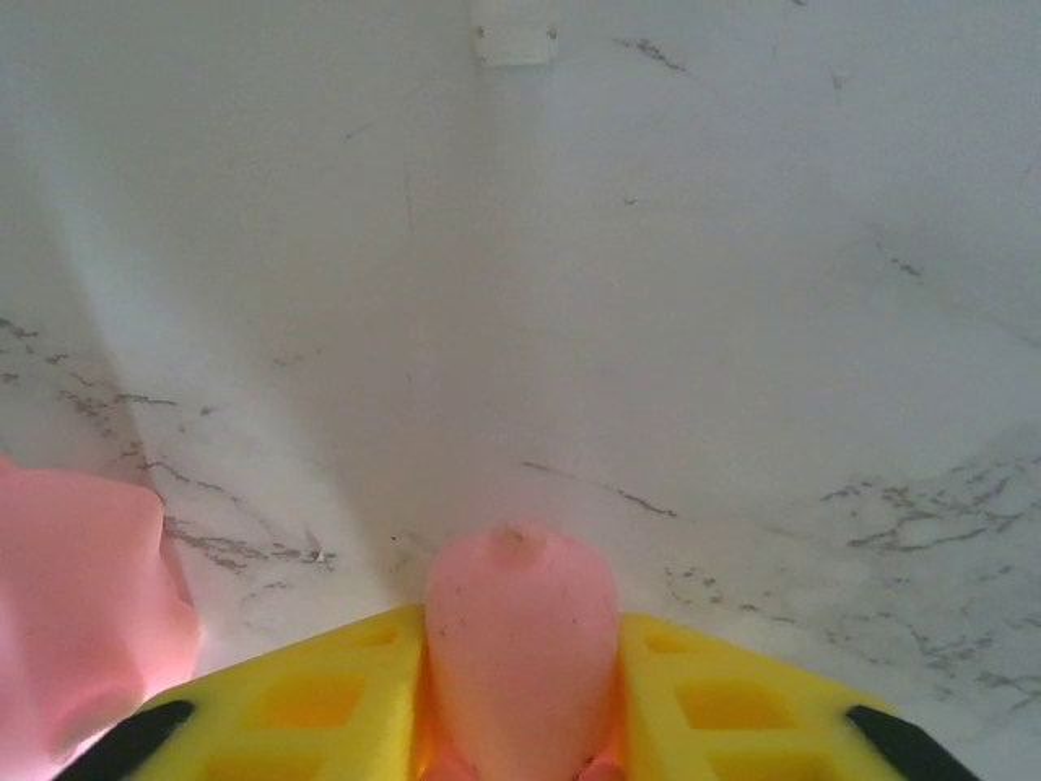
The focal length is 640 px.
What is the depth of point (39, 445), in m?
0.103
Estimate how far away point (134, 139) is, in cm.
10.2
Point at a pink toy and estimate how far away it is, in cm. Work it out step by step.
Location: (522, 601)
Endpoints: (430, 652), (617, 652)
Size in pixels = 617 - 430 = 187 px
Actual size: about 2.3 cm
Distance = focal length * actual size / size in pixels = 640 * 2.3 / 187 = 7.9 cm
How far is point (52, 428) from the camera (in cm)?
10.3
